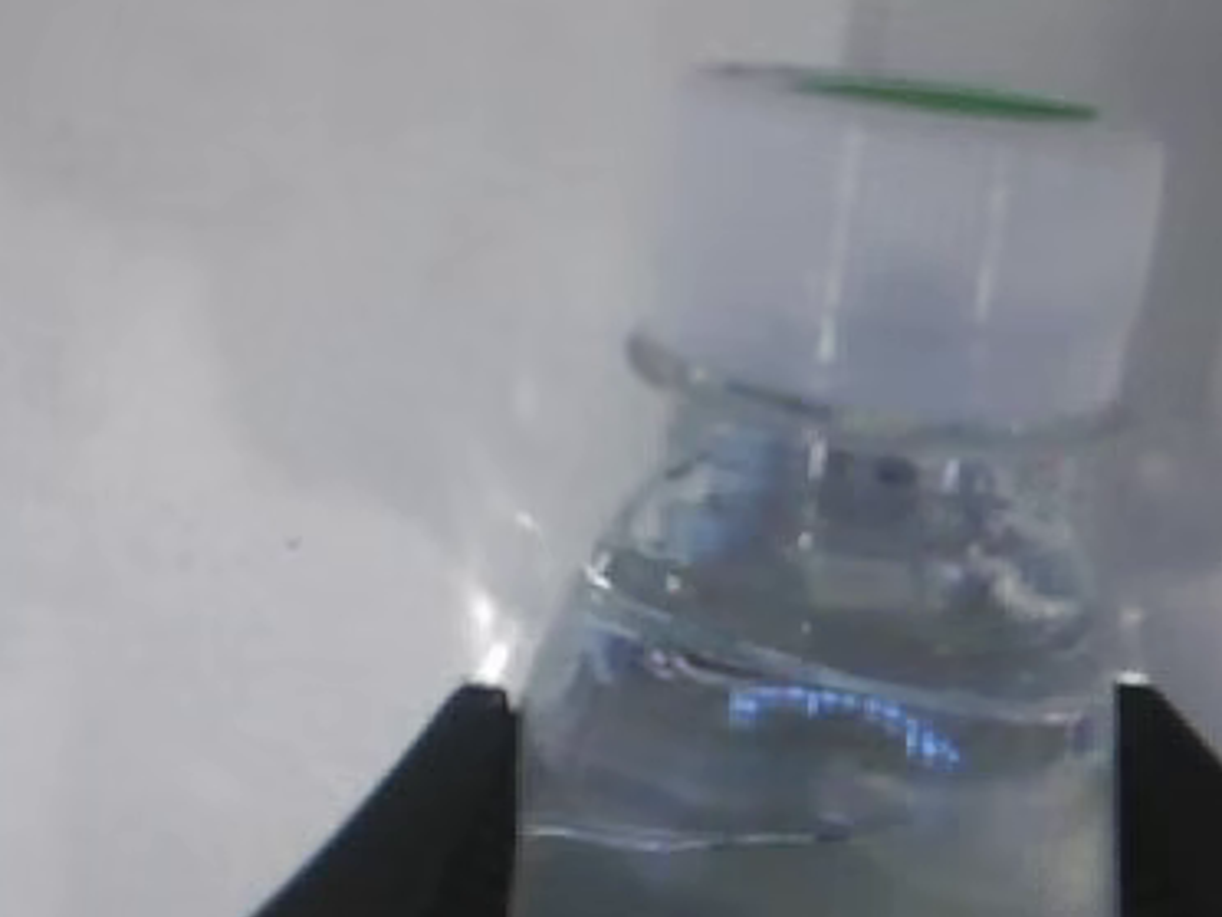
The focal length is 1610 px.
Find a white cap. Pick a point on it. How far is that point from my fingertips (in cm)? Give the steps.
Where the fingertips would meet: at (791, 729), depth ≈ 12.1 cm
White cap: at (901, 238), depth ≈ 13.2 cm
Ahead = object depth - fingertip depth = 13.2 - 12.1 = 1.1 cm
Right of the fingertips ≈ 0.9 cm
Down from the fingertips ≈ -3.8 cm
Total distance = √(ahead² + right² + down²) = √(1.1² + 0.9² + (-3.8)²) = 4.1 cm
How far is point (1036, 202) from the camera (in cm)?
12.9
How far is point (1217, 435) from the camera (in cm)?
13.3
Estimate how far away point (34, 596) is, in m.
0.154
